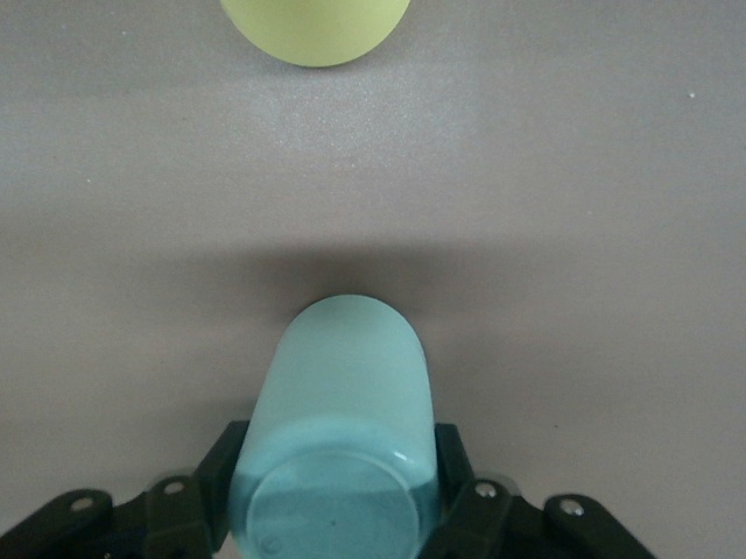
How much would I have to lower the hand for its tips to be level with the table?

0.034 meters

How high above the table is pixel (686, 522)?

0.000 meters

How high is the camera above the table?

0.183 meters

